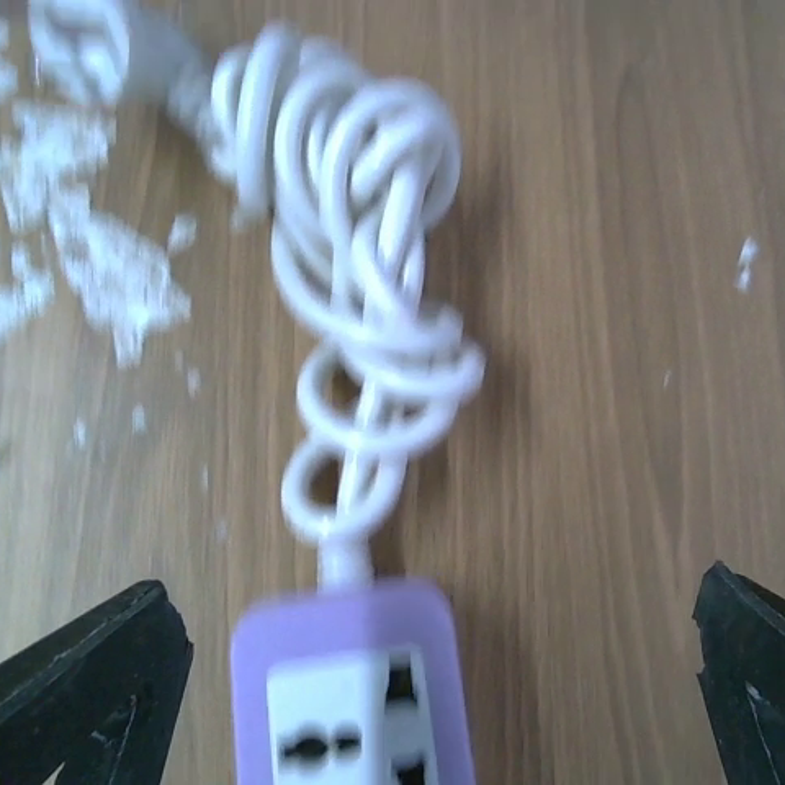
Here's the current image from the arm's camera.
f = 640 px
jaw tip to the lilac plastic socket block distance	4.8 centimeters.
